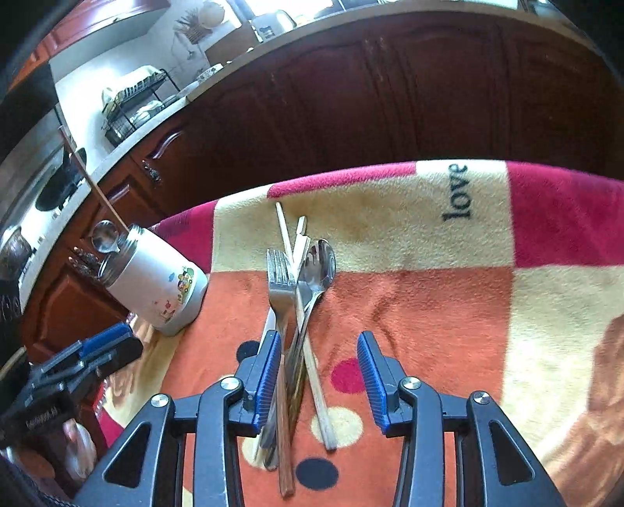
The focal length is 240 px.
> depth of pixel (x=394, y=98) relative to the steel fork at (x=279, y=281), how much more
0.404m
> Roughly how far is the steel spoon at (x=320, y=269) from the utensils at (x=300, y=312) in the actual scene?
0.041m
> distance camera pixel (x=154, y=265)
0.227m
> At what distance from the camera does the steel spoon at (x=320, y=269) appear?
0.206m
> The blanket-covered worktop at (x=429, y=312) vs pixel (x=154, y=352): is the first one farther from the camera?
nope
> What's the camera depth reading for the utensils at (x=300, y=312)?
0.191m
